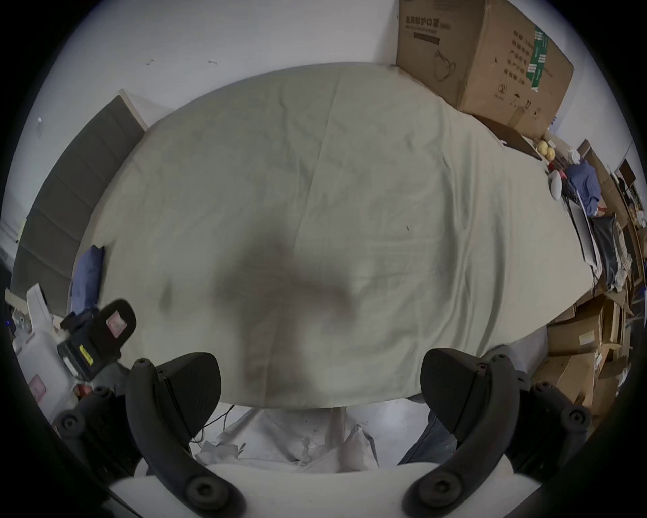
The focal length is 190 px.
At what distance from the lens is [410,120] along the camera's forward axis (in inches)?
11.97

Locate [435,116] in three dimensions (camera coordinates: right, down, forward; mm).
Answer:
(264, -338, 317)

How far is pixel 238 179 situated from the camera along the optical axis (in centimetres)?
26.7

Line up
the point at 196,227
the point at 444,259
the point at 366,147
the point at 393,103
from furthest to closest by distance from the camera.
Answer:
the point at 393,103 → the point at 366,147 → the point at 196,227 → the point at 444,259

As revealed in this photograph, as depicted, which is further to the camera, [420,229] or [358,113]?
[358,113]

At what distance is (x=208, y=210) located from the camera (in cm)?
25.2

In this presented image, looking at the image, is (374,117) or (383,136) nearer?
(383,136)

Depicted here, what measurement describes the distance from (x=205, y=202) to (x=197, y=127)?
0.355 meters

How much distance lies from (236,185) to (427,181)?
0.288 meters

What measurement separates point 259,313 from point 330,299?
0.085 metres

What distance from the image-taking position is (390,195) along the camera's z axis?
9.21 inches

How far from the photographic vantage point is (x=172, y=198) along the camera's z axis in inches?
10.84

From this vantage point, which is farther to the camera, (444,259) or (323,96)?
(323,96)

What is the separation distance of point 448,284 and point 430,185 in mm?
142

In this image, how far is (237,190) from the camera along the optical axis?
0.259 m

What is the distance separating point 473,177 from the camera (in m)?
0.241

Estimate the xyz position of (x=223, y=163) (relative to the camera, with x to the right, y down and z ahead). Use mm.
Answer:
(-180, -173, 289)

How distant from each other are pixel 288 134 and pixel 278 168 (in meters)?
0.095

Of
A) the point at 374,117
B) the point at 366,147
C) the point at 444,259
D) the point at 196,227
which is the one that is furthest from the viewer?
the point at 374,117

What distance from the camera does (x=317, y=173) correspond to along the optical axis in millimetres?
255

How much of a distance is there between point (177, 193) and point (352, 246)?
33.2cm

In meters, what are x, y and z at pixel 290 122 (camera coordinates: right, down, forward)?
(-0.066, -0.274, 0.317)

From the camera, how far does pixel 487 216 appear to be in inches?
8.46
